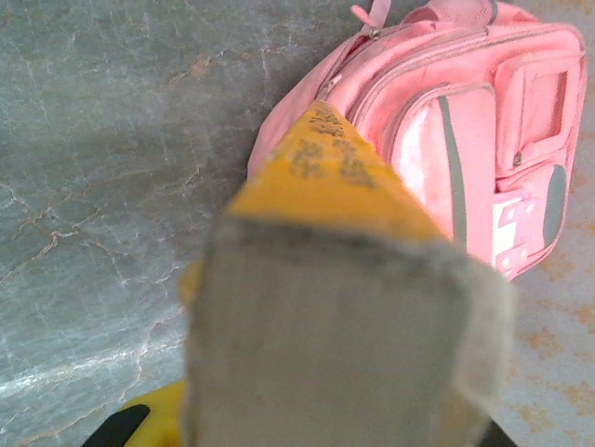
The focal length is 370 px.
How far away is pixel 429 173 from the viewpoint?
0.276m

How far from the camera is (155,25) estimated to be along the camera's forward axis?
247mm

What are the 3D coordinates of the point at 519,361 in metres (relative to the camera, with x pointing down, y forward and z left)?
(0.251, 0.662, -0.414)

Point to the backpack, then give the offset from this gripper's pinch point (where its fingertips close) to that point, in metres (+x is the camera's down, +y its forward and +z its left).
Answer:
(469, 121), offset (-0.118, 0.201, -0.142)

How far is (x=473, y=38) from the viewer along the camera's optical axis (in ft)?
1.029

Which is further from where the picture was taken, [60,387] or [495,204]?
[495,204]

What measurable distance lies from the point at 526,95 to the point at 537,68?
39 mm

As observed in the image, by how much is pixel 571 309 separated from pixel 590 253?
9.8 cm

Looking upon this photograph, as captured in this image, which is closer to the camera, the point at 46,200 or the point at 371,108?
the point at 46,200

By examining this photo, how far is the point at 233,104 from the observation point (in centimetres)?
29.3

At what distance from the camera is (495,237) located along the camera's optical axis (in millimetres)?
362

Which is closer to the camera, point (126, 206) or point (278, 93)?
point (126, 206)

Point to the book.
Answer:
(342, 166)

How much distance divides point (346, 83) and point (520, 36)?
215mm

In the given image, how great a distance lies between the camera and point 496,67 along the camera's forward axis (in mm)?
329

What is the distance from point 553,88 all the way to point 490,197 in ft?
0.559

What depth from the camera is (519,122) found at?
34.7 cm

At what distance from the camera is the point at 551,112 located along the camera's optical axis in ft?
1.326

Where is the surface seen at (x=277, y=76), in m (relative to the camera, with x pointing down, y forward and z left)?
(-0.128, 0.317, 0.013)
